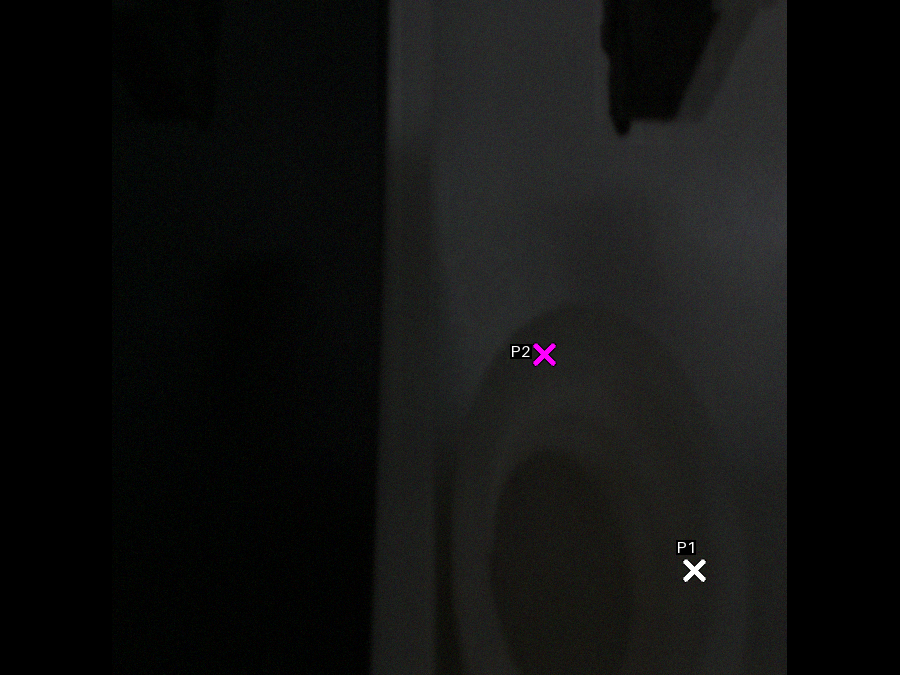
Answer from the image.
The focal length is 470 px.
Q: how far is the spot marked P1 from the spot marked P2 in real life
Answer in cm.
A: roughly 3.3 cm
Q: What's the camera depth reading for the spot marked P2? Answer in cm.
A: roughly 8.9 cm
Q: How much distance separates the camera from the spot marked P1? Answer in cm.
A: roughly 8.2 cm
